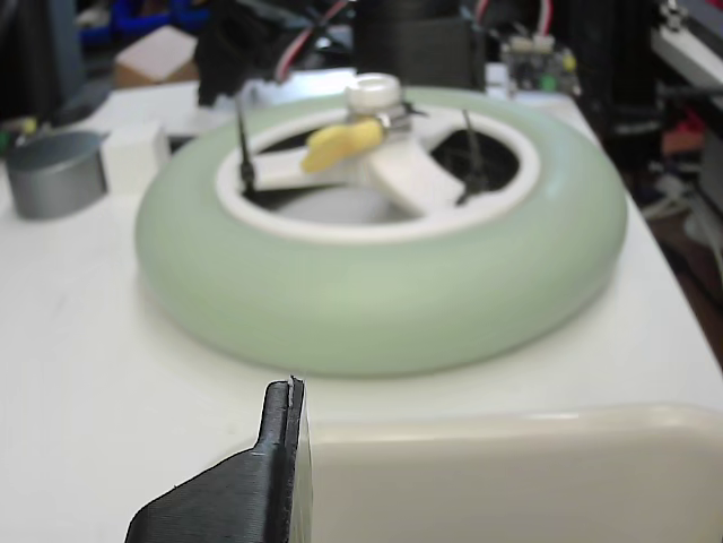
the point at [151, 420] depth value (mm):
336
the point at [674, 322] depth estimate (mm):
378
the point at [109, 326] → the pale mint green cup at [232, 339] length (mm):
no pale mint green cup in view
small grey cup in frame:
yep
